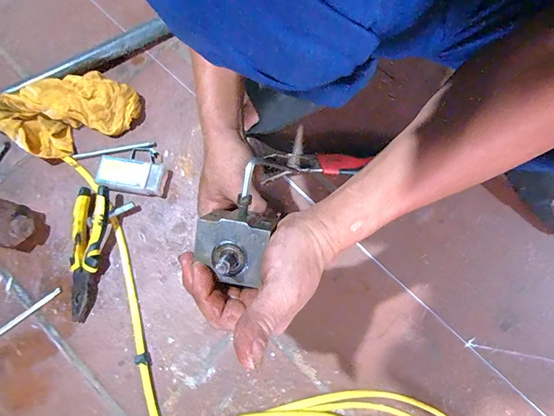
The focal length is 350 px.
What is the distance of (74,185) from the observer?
1.728 ft

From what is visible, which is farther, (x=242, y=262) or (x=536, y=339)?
(x=536, y=339)

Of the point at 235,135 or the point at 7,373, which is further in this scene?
the point at 7,373

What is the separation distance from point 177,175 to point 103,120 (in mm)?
146

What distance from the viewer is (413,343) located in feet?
1.50

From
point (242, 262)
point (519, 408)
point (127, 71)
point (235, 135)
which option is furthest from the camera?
point (127, 71)

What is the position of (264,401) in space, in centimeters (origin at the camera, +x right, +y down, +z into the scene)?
(-1.6, 24.5, 44.0)

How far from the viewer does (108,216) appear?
487 mm

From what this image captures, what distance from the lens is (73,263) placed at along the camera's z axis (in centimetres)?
47.3

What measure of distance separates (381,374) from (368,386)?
23mm

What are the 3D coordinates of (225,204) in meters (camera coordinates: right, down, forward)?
(-0.051, -0.004, 0.351)

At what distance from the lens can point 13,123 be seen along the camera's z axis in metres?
0.51

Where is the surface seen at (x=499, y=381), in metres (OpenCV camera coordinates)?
(0.286, 0.222, 0.432)

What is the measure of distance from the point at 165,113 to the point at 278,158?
20.1 cm

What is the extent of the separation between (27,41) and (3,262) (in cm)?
39.7

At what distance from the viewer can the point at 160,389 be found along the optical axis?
44.5 centimetres

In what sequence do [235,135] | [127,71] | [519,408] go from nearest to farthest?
[235,135] → [519,408] → [127,71]

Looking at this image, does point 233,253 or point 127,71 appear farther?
point 127,71

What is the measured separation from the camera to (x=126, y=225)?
19.67 inches

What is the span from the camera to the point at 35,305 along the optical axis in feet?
1.56

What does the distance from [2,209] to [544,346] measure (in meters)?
0.72

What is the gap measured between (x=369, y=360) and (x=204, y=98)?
37.8 centimetres

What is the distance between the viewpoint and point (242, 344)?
21.0 cm
